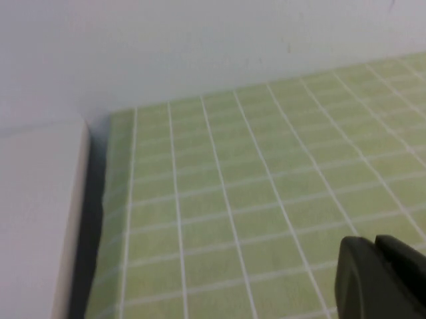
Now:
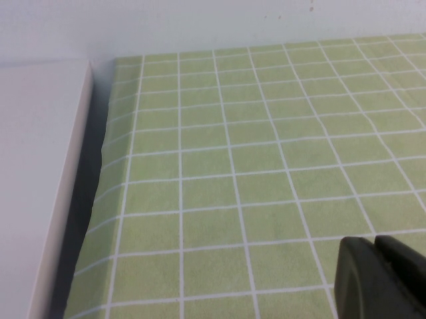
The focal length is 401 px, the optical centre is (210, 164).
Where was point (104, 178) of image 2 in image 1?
[106, 229]
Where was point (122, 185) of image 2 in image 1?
[124, 234]
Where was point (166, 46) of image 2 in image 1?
[157, 97]
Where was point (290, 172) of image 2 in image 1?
[284, 204]
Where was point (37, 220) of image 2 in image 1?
[44, 277]
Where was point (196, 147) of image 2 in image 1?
[191, 190]
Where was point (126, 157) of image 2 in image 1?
[126, 207]
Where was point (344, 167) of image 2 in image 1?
[335, 195]
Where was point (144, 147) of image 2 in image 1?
[143, 195]
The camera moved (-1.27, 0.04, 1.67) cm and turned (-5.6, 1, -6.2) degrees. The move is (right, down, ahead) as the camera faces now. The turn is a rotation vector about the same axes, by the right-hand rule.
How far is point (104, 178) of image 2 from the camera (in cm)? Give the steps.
In image 1: (106, 229)
Lens distortion: small
Without the rotation = (106, 229) rotated by (5.6, -1, 6.2) degrees = (95, 178)
Disparity in x = 95 - 104 = -9 px, too small to triangulate
Depth by eye ≈ 38.3 cm
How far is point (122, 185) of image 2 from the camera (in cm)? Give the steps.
In image 1: (124, 234)
Lens distortion: small
Without the rotation = (124, 234) rotated by (5.6, -1, 6.2) degrees = (113, 184)
Disparity in x = 113 - 122 = -9 px, too small to triangulate
Depth by eye ≈ 37.1 cm
